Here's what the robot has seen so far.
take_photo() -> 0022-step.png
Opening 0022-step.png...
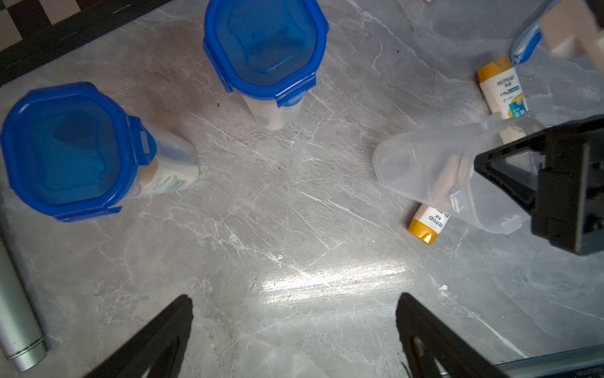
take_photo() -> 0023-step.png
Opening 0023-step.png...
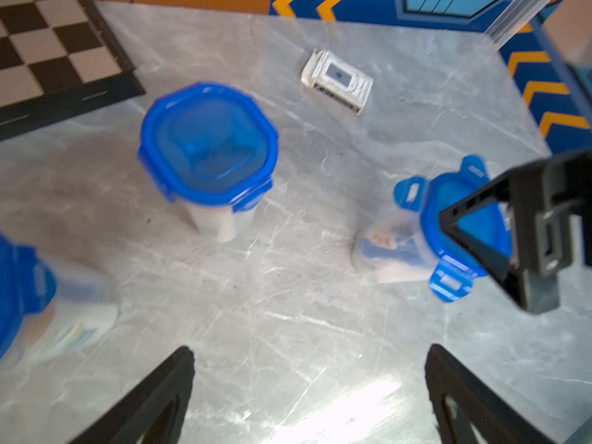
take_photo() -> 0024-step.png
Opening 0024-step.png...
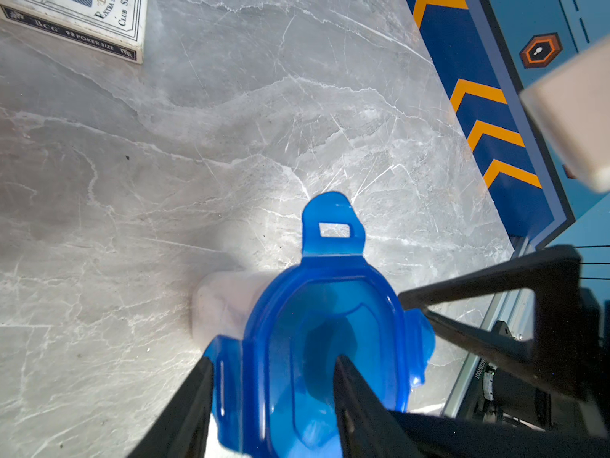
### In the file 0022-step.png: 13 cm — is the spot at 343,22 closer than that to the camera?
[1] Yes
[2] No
[2] No

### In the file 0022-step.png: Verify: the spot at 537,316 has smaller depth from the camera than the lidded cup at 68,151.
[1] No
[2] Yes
[1] No

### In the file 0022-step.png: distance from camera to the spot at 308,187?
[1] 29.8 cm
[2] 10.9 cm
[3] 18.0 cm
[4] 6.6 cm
[1] 29.8 cm

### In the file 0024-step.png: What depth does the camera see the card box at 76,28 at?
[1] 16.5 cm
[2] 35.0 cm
[1] 16.5 cm

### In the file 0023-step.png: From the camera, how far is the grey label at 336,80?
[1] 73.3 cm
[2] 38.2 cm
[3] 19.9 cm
[2] 38.2 cm

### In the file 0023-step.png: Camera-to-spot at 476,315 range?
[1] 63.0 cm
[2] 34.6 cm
[2] 34.6 cm

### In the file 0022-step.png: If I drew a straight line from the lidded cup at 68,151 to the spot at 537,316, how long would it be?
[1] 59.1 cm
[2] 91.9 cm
[1] 59.1 cm

